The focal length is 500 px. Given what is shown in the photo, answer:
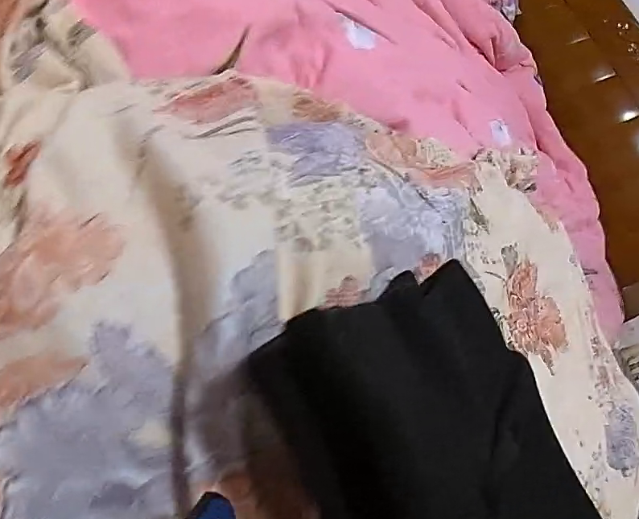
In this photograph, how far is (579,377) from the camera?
1.329 ft

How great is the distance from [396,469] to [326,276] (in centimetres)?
8.8

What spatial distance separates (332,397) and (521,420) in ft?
0.333

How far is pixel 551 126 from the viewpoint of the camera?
130.7 cm

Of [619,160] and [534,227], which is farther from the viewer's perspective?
[619,160]

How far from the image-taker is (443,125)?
572 millimetres

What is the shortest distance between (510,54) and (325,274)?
1.295 m

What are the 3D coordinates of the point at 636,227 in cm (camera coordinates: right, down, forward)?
(108.2, -15.7, 148.0)

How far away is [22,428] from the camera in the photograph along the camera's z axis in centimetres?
11.6

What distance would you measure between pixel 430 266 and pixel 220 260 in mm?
146

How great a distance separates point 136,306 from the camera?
0.141m

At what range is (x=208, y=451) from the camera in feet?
0.443

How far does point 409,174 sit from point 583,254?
1.009 meters

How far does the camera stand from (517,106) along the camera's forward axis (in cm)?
111.6

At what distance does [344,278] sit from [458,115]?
515mm

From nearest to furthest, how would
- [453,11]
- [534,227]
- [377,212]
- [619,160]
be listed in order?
1. [377,212]
2. [534,227]
3. [453,11]
4. [619,160]

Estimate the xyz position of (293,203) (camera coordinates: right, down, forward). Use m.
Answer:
(-0.011, -0.022, 0.194)

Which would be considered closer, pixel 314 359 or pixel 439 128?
pixel 314 359

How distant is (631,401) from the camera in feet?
1.639

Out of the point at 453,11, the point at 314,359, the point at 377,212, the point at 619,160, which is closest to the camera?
the point at 314,359

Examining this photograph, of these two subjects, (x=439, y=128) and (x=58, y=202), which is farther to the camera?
(x=439, y=128)

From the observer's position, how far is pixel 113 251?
145 millimetres

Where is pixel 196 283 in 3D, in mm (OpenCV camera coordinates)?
(-38, 6, 149)
